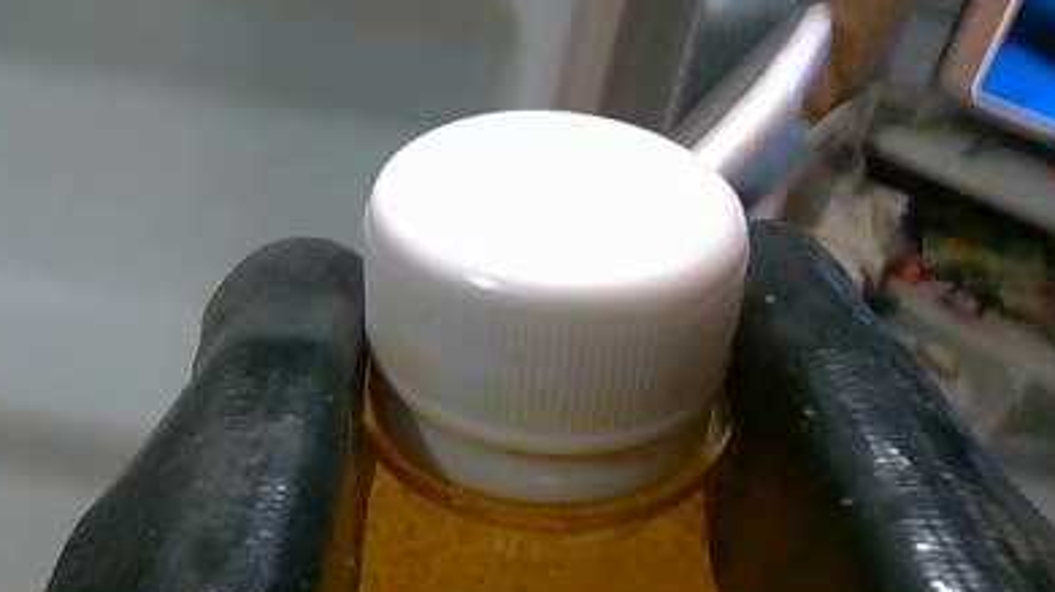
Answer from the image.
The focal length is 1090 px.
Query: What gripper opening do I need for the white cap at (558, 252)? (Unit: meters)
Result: Something like 0.025 meters.
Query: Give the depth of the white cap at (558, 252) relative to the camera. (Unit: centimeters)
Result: Depth: 7.1 centimeters.
